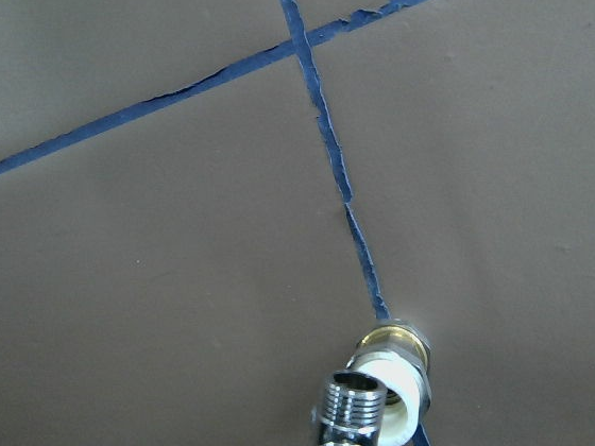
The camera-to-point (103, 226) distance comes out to 353mm.
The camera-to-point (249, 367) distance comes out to 329mm.
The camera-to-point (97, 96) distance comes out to 348mm.
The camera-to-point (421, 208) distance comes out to 294mm.
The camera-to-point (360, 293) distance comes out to 307mm.
